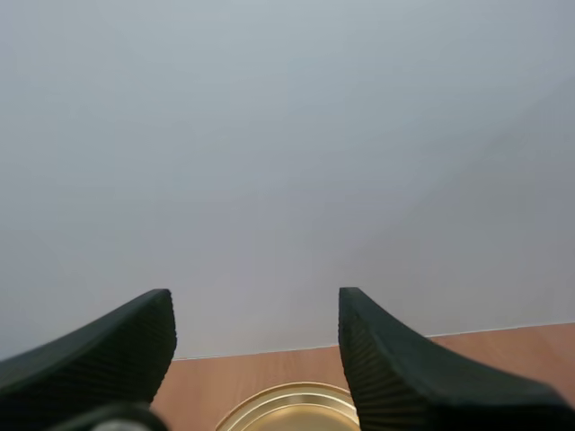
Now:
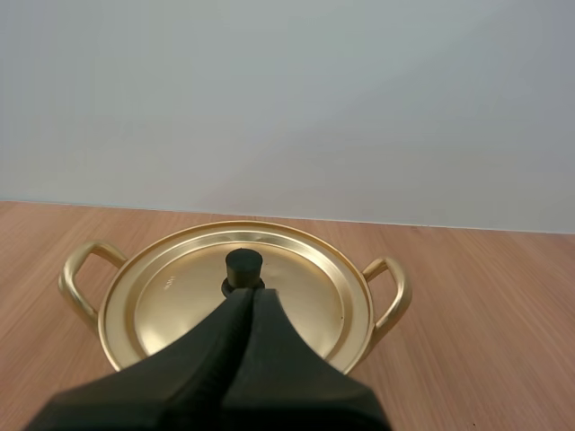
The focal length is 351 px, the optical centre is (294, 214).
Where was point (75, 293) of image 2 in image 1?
out of view
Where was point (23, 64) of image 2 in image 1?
[99, 266]
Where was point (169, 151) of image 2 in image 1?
[216, 310]
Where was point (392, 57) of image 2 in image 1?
[390, 207]
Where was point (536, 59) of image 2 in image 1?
[517, 184]
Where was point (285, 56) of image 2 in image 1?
[300, 224]
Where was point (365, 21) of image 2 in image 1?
[360, 186]
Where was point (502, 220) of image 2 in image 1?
[533, 317]
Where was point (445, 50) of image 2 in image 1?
[434, 193]
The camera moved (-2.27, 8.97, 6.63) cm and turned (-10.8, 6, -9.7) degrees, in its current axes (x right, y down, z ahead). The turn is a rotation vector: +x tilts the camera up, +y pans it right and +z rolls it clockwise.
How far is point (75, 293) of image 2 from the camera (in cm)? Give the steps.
Same point in image 1: out of view, so can't triangulate
Depth by eye ≈ 19.4 cm
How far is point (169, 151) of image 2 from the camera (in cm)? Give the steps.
Same point in image 1: (216, 310)
Lens distortion: small
Corrected for the turn = (216, 310) rotated by (10.8, -6, 9.7) degrees = (170, 226)
Parallax in y = 226 - 151 = 75 px
Pixels from centre = 226 - 214 = 12 px
Depth = (focal length × move down - pixels from centre × move ahead) / parallax = (351 × 8.97 - 12 × 6.63) / 75 = (3148.47 - 79.56) / 75 = 3068.91 / 75 = 40.9 cm
